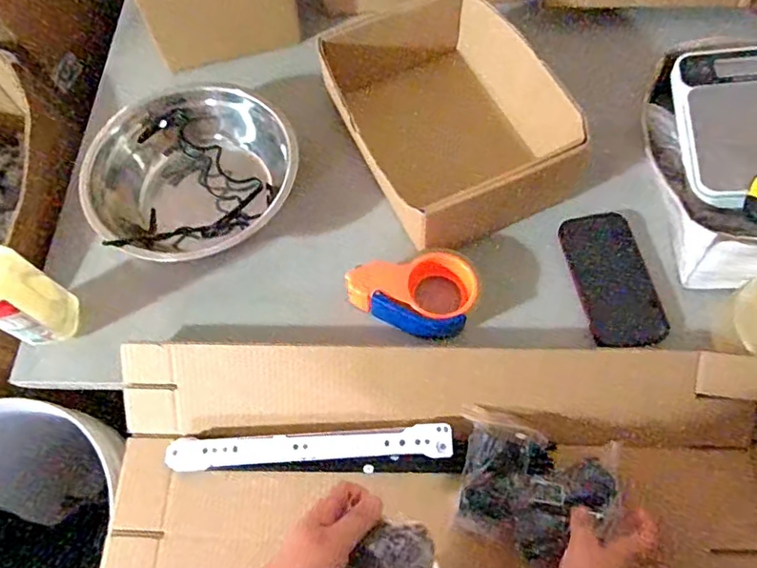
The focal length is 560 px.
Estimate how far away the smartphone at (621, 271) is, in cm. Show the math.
Opposite edges: (590, 215), (636, 347)
Actual size across the view ≈ 16.0 cm
Size in pixels = √((636 − 590)² + (347 − 215)²) = 140 px
Depth = focal length × actual size ÷ size in pixels = 560 × 16.0 ÷ 140 = 64.0 cm
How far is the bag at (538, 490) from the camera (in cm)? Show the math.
Opposite edges: (463, 467), (612, 527)
Actual size across the view ≈ 15.8 cm
Size in pixels = √((612 − 463)² + (527 − 467)²) = 161 px
Depth = focal length × actual size ÷ size in pixels = 560 × 15.8 ÷ 161 = 55.0 cm
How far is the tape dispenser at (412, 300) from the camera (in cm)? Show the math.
Opposite edges: (346, 291), (479, 291)
Actual size across the view ≈ 14.9 cm
Size in pixels = 479 − 346 = 133 px
Depth = focal length × actual size ÷ size in pixels = 560 × 14.9 ÷ 133 = 62.7 cm
